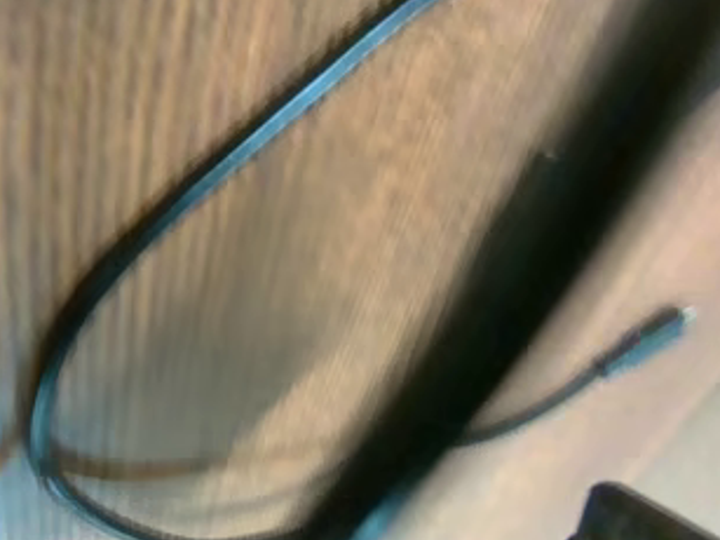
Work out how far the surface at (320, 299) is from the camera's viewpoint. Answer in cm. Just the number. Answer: 13.6
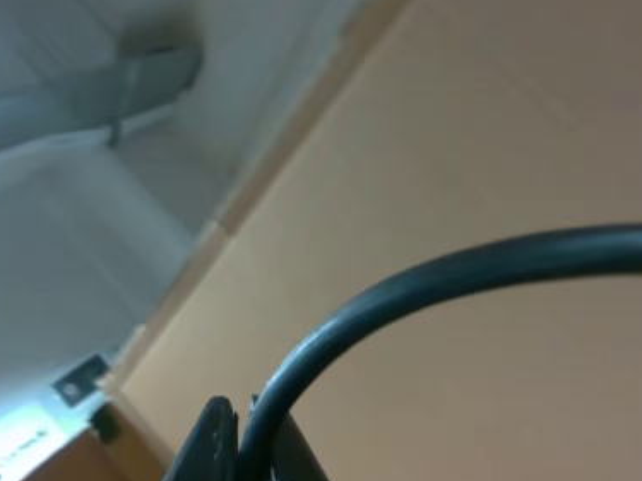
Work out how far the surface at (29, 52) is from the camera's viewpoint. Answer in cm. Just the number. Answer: 214.9
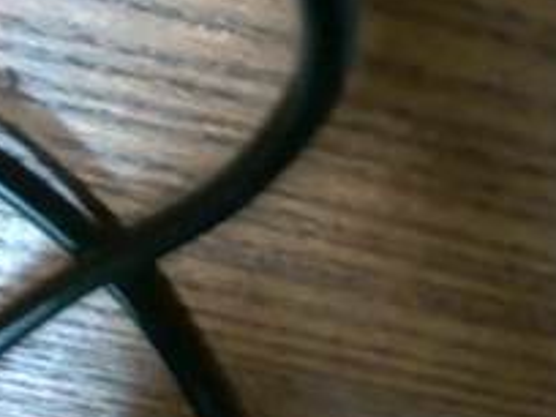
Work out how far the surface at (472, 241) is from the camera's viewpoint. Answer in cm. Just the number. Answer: 8.3
